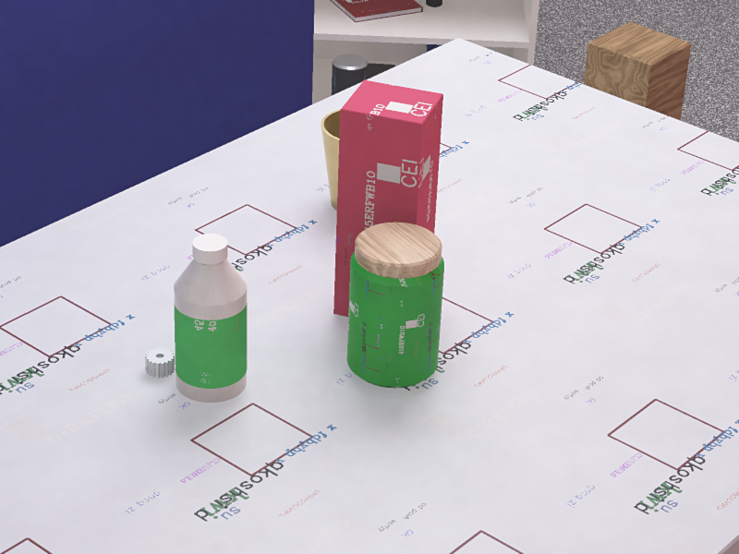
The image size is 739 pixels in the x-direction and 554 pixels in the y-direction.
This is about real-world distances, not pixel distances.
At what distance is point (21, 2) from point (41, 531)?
815mm

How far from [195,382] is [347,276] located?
0.646 ft

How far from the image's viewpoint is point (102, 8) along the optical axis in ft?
7.086

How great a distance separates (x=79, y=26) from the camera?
7.029ft

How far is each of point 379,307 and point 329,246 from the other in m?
0.268

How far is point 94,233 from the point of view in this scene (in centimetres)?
184.4

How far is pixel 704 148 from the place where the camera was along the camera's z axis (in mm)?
2059

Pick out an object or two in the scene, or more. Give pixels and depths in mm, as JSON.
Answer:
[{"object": "bottle", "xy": [211, 324], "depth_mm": 1556}, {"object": "jar", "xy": [395, 305], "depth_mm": 1576}]

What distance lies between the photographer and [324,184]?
1.952 m

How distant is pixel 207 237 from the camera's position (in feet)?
5.109

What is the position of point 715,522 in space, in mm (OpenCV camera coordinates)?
(282, 200, 1482)

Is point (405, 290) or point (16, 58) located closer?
point (405, 290)

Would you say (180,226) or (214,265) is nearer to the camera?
(214,265)

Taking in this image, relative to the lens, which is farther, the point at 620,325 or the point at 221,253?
the point at 620,325

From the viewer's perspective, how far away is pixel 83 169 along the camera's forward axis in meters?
2.237

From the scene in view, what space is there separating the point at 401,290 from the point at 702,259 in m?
0.416

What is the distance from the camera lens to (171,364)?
162.7 centimetres

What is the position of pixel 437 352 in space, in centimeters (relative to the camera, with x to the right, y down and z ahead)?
(6.1, 6.8, 163.6)
